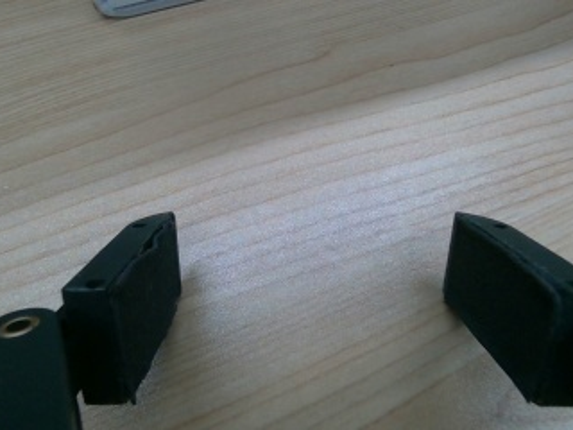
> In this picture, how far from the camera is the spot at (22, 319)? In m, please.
0.059
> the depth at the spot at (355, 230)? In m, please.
0.115
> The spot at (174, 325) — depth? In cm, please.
10.1
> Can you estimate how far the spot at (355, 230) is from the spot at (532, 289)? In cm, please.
5.3
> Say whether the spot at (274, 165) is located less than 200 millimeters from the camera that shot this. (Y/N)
Y
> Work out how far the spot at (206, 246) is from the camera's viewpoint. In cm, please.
11.2
